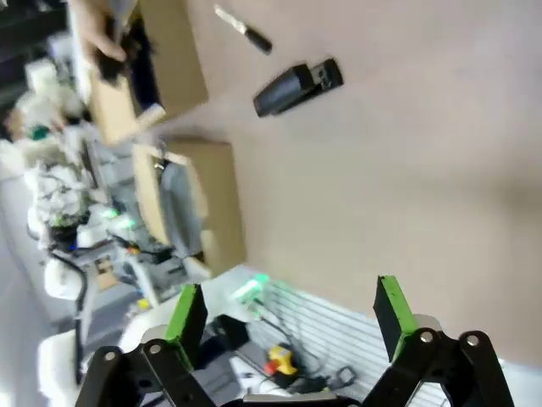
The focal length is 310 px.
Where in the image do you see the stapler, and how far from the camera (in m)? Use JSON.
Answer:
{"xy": [296, 85], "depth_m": 0.284}

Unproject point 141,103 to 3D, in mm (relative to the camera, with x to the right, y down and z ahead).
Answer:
(-267, -217, 570)

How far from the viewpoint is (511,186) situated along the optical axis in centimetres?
20.5

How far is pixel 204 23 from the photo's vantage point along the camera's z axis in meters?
0.439

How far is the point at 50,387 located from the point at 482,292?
0.977 metres

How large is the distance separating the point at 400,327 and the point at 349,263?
11.79 inches

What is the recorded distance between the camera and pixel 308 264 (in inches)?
18.08

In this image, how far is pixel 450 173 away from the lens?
0.813 feet

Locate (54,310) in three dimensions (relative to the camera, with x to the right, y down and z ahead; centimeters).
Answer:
(-378.5, 177.1, 425.9)

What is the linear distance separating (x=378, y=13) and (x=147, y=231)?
7.226 ft

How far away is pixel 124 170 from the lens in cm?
312.9

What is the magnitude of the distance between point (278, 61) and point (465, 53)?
0.229 meters

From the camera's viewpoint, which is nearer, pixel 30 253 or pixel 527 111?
pixel 527 111

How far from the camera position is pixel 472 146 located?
22.2 centimetres

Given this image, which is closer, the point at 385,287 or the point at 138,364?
the point at 138,364

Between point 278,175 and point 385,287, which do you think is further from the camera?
point 278,175

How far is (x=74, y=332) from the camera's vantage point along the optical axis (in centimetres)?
73.2

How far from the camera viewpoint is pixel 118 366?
3.43 inches
